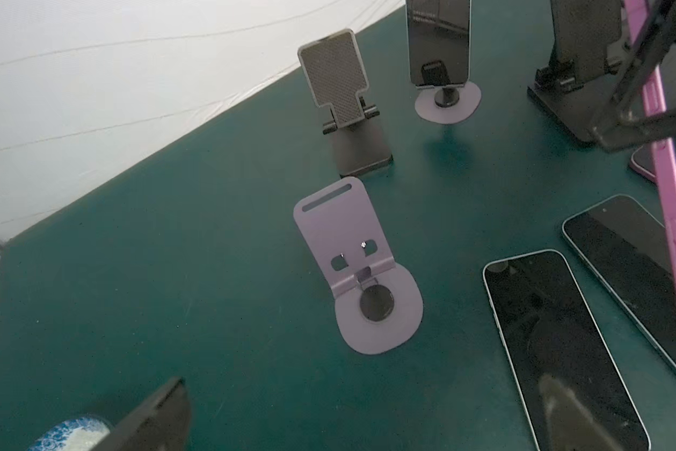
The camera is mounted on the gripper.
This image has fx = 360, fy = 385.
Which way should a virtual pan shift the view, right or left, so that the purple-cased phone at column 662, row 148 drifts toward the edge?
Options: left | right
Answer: left
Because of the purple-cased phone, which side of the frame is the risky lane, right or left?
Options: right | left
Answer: right
